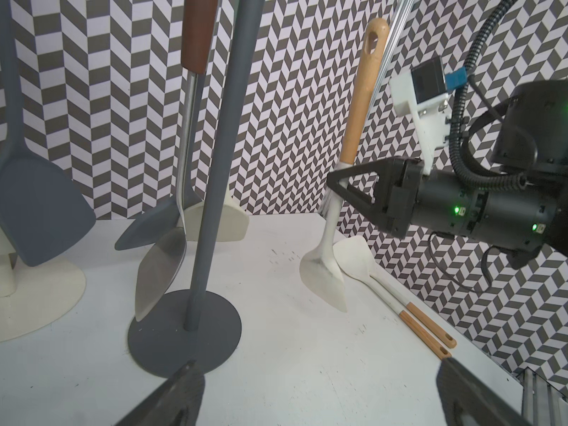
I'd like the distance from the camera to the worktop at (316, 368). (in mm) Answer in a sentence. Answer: In camera coordinates, the worktop at (316, 368) has a depth of 348 mm.
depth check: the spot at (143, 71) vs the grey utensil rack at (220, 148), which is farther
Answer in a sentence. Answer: Of the spot at (143, 71) and the grey utensil rack at (220, 148), the one farther from the camera is the spot at (143, 71).
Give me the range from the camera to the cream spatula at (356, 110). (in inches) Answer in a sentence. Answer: The cream spatula at (356, 110) sits 9.6 in from the camera.
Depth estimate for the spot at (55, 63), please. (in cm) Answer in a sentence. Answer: From the lens, the spot at (55, 63) is about 38.6 cm away.
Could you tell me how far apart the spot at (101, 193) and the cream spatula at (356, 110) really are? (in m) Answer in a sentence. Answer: The straight-line distance between the spot at (101, 193) and the cream spatula at (356, 110) is 0.485 m.
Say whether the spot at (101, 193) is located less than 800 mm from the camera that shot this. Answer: yes
